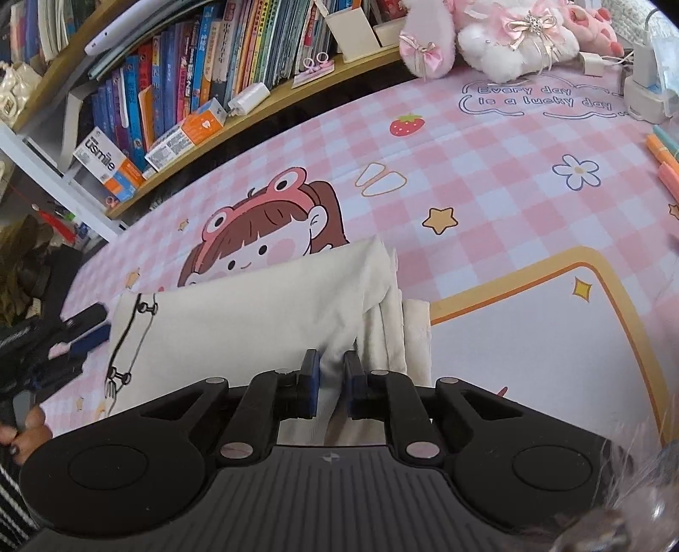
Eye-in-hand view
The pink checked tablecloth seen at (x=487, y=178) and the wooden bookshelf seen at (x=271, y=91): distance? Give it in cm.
approximately 36 cm
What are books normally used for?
Books are normally used for reading and learning.
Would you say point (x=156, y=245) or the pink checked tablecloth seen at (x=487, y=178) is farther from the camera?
point (x=156, y=245)
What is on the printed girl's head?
The printed girl wears a pinkish-red headband with big round eyes like a frog's.
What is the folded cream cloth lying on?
The folded cream cloth is lying on a pink checked table covering.
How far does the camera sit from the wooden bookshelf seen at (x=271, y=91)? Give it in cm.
approximately 41 cm
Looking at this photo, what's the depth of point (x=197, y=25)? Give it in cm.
approximately 31 cm
